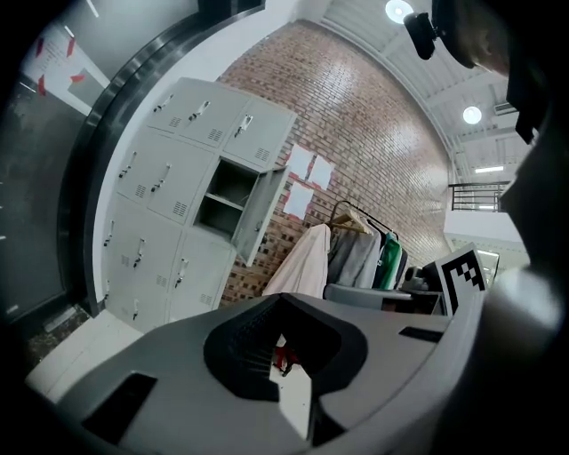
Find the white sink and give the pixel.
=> I can't see the white sink here.
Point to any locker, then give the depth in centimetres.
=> [169, 187], 57 centimeters
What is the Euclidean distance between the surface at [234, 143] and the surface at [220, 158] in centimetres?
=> about 11 centimeters
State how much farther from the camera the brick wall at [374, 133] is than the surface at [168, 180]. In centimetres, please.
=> about 84 centimeters
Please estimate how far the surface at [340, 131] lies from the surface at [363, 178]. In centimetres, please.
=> about 59 centimeters
